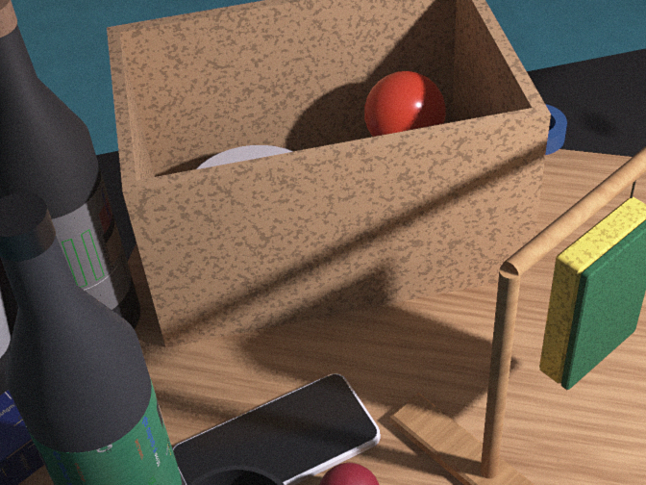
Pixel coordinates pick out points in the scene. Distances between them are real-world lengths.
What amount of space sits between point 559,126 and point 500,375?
0.386m

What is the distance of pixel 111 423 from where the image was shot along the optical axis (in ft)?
1.846

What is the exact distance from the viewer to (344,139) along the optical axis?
946 mm

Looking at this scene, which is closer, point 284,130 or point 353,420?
point 353,420

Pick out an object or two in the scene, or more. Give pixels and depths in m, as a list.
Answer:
- bottle (47, 158): 0.673 m
- phone (285, 435): 0.737 m

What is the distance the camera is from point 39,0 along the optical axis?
2.370 metres

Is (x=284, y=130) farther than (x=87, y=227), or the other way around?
(x=284, y=130)

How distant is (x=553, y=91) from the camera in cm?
100.1

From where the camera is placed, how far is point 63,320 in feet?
1.722

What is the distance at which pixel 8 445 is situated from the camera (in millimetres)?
712

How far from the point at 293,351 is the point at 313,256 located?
0.270 feet

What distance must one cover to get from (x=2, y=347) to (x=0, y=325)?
0.081 feet

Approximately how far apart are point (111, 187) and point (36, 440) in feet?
1.324

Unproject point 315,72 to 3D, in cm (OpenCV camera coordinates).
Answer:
(-0.6, -14.7, 88.6)

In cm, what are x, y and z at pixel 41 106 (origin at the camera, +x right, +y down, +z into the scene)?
(-18.4, -8.9, 66.4)

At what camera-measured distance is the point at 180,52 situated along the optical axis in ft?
2.764

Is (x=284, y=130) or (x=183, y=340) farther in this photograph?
(x=284, y=130)

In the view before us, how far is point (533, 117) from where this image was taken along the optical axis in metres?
0.714
